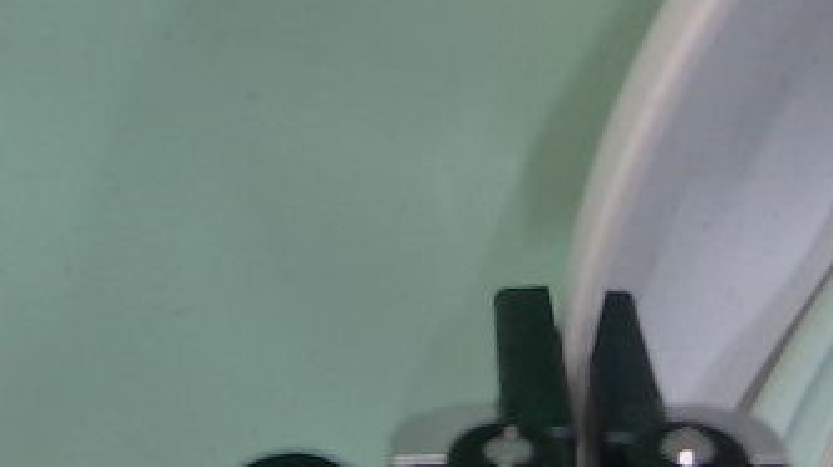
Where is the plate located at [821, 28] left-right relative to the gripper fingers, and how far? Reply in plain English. That's 3.8 centimetres right.
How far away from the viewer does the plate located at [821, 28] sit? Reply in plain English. Approximately 17.2 centimetres.
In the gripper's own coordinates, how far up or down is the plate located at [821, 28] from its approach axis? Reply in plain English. Should be 4.3 centimetres up.
